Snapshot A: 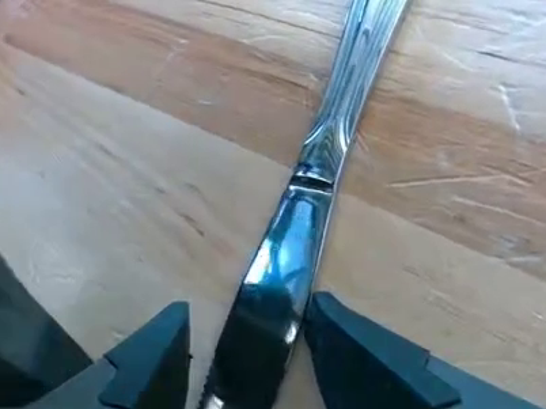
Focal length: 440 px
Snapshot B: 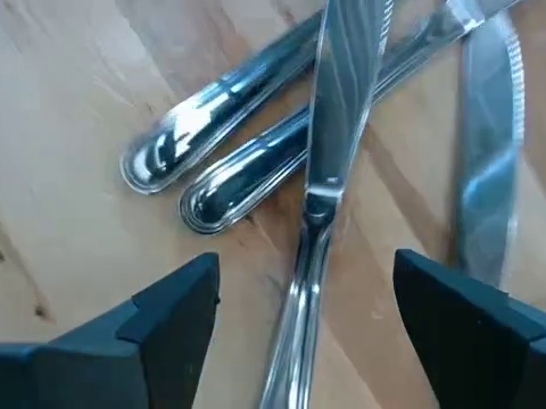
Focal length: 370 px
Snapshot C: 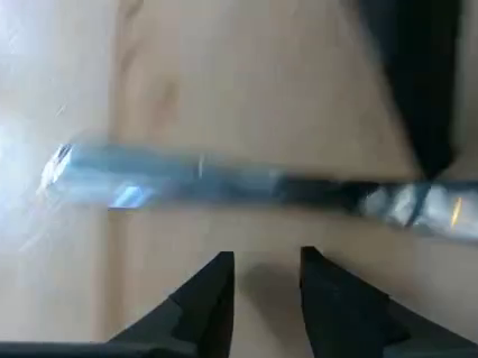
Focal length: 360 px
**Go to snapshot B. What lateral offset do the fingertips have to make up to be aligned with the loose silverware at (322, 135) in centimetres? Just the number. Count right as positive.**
+0.4

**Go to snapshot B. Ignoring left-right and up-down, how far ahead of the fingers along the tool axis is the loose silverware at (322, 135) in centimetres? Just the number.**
1.9

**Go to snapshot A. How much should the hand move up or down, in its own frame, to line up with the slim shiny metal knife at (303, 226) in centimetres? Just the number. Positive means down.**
-2.3

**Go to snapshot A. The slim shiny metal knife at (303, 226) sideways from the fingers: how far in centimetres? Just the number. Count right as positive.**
+1.1

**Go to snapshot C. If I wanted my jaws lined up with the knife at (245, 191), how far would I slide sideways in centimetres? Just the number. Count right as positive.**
-0.7

